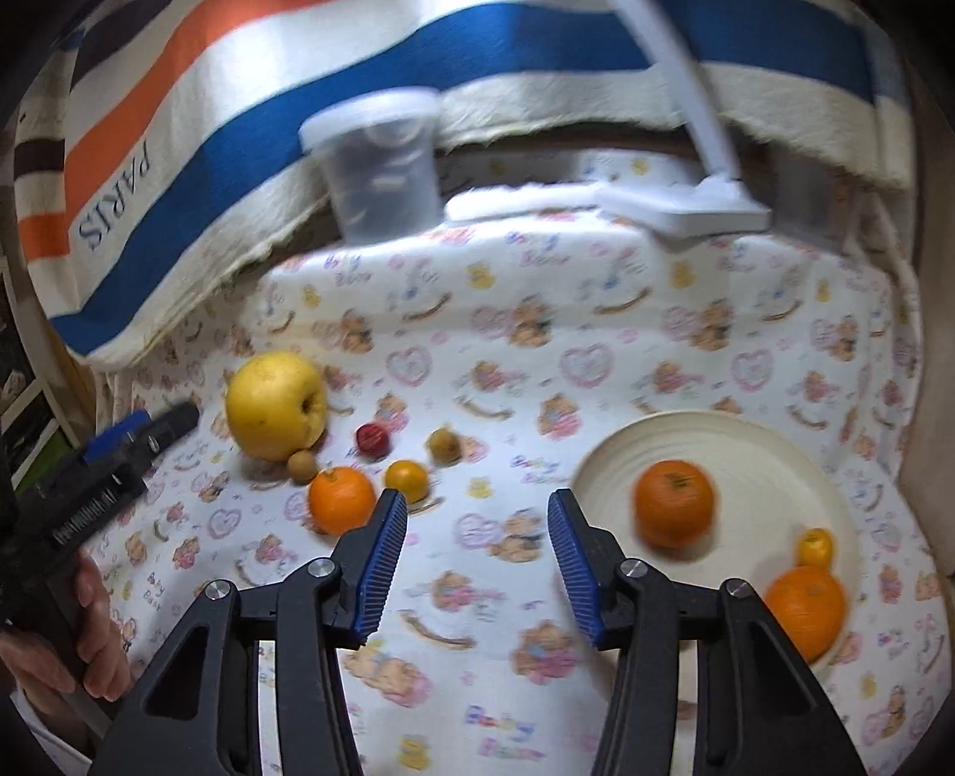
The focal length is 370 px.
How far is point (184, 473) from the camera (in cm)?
27.8
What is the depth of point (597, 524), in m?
0.193
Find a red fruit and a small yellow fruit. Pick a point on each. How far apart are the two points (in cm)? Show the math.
Red fruit: at (373, 440), depth ≈ 26.2 cm
Small yellow fruit: at (406, 475), depth ≈ 22.4 cm
Difference in the image plane ≈ 3.7 cm
Depth difference = 26.2 - 22.4 = 3.8 cm
Distance = √(difference in the image plane² + depth difference²) = √(3.7² + 3.8²) = 5.3 cm
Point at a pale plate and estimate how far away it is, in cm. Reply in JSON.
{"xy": [774, 494], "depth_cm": 17.6}
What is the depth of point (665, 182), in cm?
25.3
